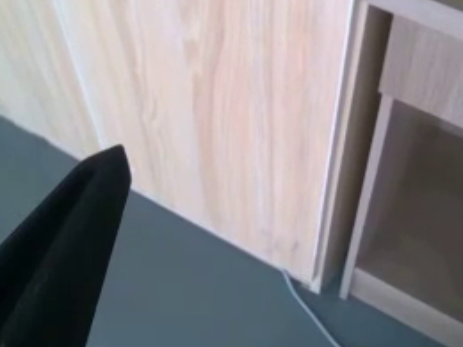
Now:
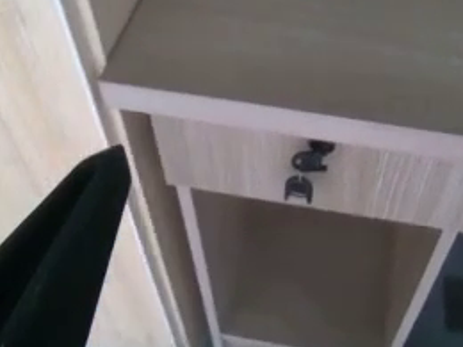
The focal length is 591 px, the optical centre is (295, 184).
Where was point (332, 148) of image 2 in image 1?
out of view
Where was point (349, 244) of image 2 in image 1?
out of view
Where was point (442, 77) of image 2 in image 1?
out of view
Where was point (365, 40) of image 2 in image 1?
out of view
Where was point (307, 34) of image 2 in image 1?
out of view
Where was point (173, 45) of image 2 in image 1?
out of view
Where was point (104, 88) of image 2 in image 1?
out of view
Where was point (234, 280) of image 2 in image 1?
[380, 222]
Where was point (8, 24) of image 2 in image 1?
out of view
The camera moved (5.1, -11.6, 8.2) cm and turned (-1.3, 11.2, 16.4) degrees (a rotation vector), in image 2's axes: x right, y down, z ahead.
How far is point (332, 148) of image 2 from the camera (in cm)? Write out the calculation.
Same point in image 1: out of view, so can't triangulate
Depth by eye: about 45.9 cm
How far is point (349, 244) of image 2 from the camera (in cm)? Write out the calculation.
Same point in image 1: out of view, so can't triangulate
Depth by eye: about 96.6 cm
